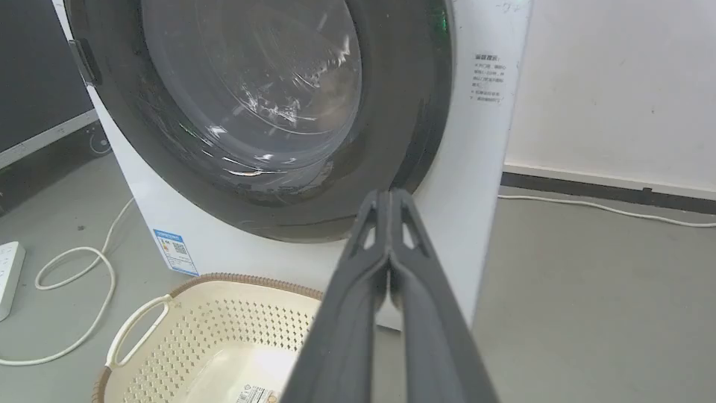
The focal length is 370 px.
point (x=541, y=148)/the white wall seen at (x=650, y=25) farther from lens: point (x=541, y=148)
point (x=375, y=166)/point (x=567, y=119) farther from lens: point (x=567, y=119)
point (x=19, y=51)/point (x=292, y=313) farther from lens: point (x=19, y=51)
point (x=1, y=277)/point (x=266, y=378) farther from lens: point (x=1, y=277)
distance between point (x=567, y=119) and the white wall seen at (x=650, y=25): 25 cm
